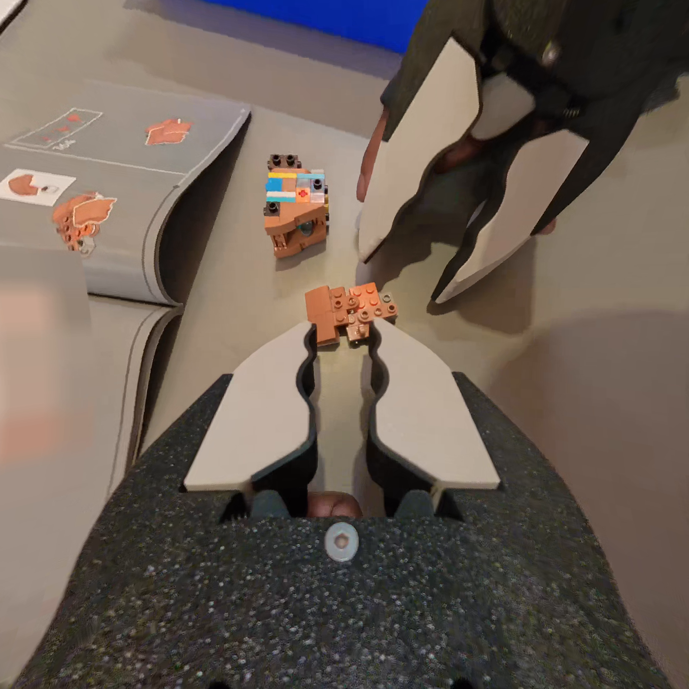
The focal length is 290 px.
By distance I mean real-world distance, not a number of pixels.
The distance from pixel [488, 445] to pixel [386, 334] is 55 mm.
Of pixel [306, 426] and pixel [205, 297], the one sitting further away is pixel [205, 297].
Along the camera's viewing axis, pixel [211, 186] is 201 mm out.
